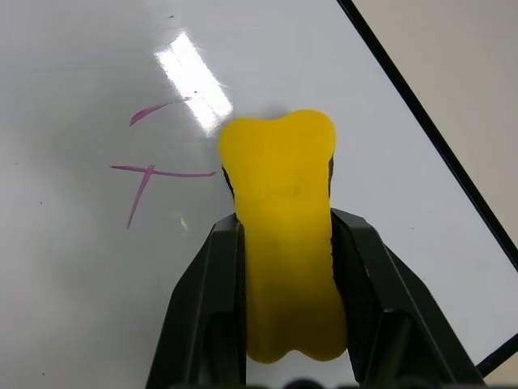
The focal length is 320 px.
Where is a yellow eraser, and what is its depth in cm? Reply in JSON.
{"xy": [282, 235], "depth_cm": 8.3}
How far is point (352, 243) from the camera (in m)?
0.076
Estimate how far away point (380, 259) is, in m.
0.069
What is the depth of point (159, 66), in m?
0.122
